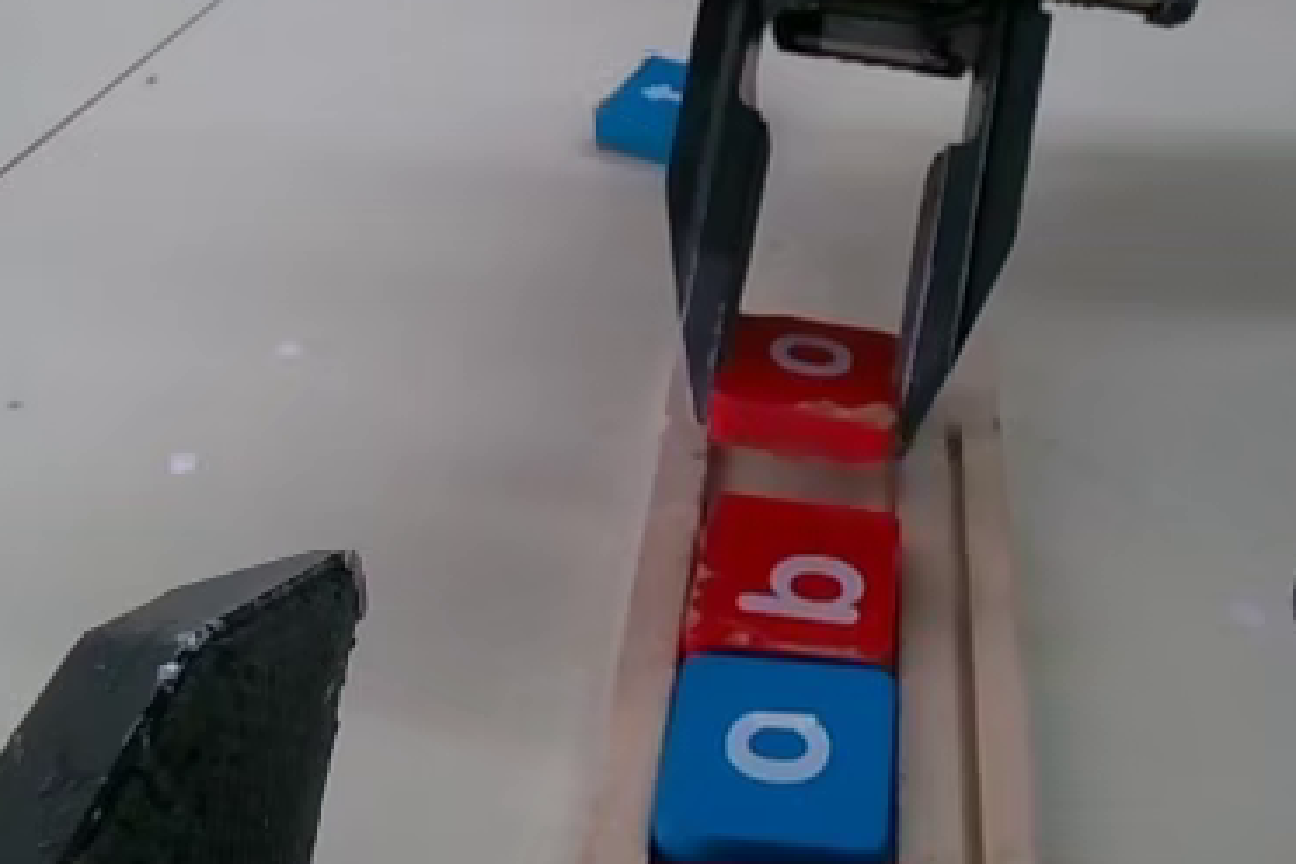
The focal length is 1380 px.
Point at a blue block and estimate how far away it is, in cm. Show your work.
Location: (782, 743)
Edges: (663, 759), (893, 770)
Apparent size = sqrt((893 - 663)**2 + (770 - 759)**2) = 230 px
Real size ~ 3.1 cm
Distance from the camera = focal length * real size / apparent size = 1380 * 3.1 / 230 = 18.6 cm
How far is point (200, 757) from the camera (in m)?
0.073
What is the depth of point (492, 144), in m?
0.322
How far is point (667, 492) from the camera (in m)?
0.229
